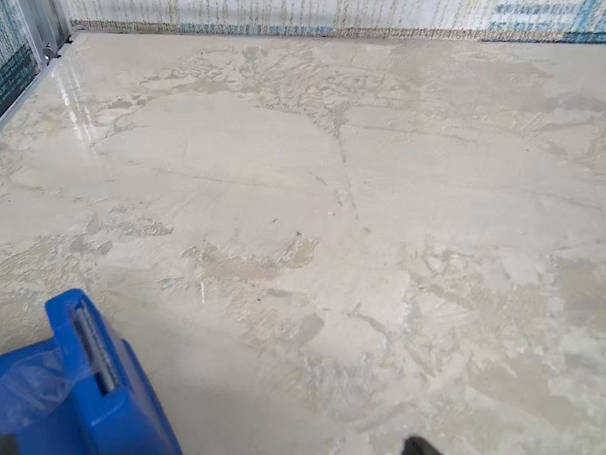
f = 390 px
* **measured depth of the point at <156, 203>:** 23.2 cm
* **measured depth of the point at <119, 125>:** 27.6 cm
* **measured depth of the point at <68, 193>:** 22.8 cm
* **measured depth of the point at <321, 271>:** 21.6 cm
